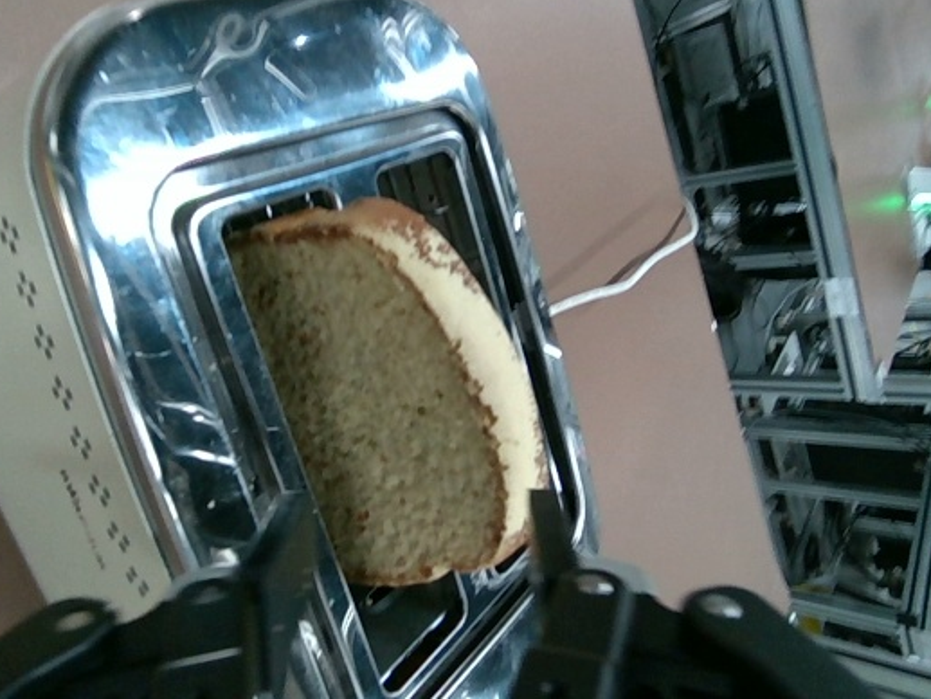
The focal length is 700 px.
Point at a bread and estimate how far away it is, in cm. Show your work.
Pixel: (393, 411)
Edges: (339, 210), (471, 572)
Span in pixels = √((471 − 339)² + (572 − 210)²) = 385 px
Actual span ≈ 9.8 cm
Distance = focal length × actual span ÷ span in pixels = 700 × 9.8 ÷ 385 = 17.8 cm
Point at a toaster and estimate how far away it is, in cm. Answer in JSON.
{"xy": [105, 159], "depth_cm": 14.5}
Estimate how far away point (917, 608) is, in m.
1.59
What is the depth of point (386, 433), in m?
0.18
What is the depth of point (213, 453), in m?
0.16
